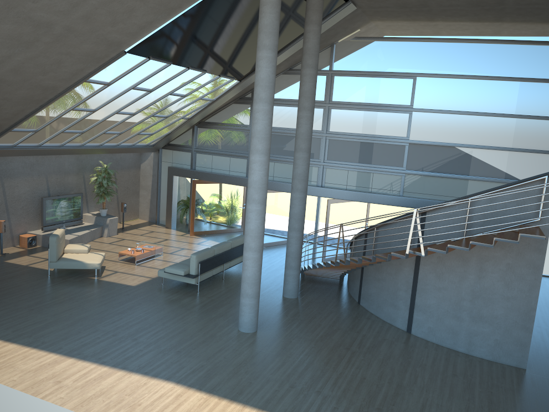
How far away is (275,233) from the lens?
16.7 metres

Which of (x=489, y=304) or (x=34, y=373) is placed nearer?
(x=34, y=373)

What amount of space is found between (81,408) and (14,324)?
11.0ft

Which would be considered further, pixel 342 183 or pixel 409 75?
pixel 342 183

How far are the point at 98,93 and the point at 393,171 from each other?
27.1ft

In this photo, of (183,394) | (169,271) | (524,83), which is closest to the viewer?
(183,394)

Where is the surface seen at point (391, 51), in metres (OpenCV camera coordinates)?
(3.33, -4.39, 14.00)

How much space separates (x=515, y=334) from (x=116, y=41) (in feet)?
30.1

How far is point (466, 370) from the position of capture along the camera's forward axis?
867cm

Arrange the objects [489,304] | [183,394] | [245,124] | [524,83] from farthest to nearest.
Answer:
[245,124] > [524,83] > [489,304] > [183,394]

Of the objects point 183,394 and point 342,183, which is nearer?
point 183,394

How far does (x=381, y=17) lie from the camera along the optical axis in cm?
1341

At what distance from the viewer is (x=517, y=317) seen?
8825mm

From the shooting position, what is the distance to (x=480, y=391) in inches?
314

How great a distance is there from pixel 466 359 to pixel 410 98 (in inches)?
302

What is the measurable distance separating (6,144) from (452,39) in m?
11.9

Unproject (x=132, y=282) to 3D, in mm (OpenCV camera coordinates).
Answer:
(-3455, 1856, 11959)

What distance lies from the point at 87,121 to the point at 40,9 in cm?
554

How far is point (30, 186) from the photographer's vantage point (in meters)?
14.5

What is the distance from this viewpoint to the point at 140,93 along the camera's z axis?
12.3 m

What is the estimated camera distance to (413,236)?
9.94 m

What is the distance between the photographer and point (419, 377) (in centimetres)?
826

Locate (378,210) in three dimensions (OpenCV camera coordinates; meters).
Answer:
(5.57, 0.22, 26.42)
